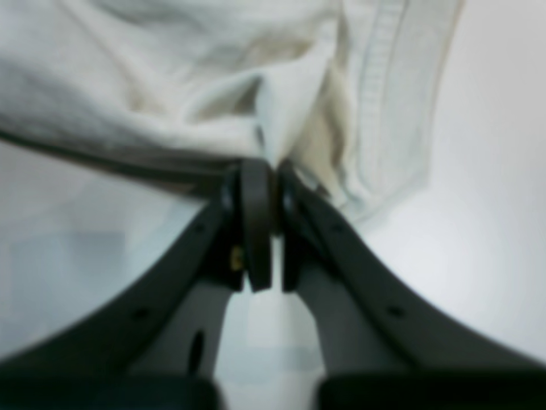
distance from camera to the spot at pixel (56, 200) - 133 millimetres
straight-line distance the spot at pixel (268, 350) to the t-shirt at pixel (134, 86) - 130 millimetres
depth at the t-shirt at pixel (134, 86) - 107 millimetres
closer to camera (the spot at pixel (250, 331) vs the spot at pixel (242, 61)) - the spot at pixel (242, 61)
Euclidean the spot at pixel (56, 200)–the spot at pixel (199, 302) - 101 millimetres
